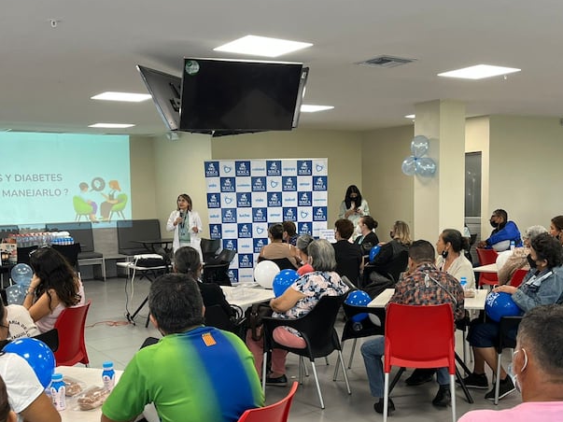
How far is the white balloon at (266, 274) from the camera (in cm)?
664.1
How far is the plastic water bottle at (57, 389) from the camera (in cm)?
277.7
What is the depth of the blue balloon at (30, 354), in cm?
277.7
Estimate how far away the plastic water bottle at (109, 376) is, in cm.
298.5
